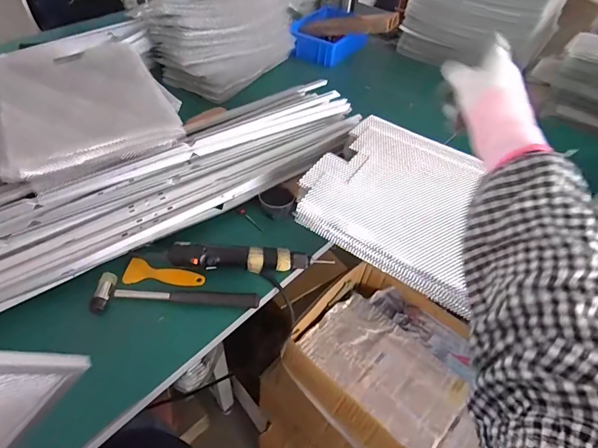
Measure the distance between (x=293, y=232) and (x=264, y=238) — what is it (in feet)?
0.18

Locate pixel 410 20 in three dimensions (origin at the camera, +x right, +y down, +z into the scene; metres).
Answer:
(0.314, -0.580, 1.115)

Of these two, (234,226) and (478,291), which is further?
(234,226)

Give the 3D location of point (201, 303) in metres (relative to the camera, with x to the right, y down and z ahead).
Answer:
(-0.151, 0.123, 0.579)

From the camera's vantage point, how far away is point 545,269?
1.014 ft

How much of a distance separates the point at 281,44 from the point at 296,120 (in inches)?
15.01

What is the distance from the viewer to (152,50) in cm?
99.2

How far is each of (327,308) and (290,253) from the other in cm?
20.1

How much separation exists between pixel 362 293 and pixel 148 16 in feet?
2.63

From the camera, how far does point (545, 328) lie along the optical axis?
295 millimetres

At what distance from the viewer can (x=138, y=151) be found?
0.60 m

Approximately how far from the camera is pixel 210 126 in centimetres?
74.7

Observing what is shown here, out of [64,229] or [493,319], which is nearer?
[493,319]

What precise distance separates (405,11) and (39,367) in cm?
120.0

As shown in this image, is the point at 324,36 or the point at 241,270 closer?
the point at 241,270

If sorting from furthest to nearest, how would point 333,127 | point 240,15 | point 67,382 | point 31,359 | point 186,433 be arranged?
point 186,433 → point 240,15 → point 333,127 → point 67,382 → point 31,359

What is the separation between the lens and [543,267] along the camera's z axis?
31.2 centimetres

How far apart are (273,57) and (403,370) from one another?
2.683 feet

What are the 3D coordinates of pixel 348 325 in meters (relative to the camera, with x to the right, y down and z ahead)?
(0.094, 0.195, 0.743)

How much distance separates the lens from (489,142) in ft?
1.25

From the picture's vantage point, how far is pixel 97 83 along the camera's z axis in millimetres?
644

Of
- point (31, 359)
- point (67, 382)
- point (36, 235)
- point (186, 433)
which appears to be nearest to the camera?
point (31, 359)

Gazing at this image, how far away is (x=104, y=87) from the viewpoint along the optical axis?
0.64 meters
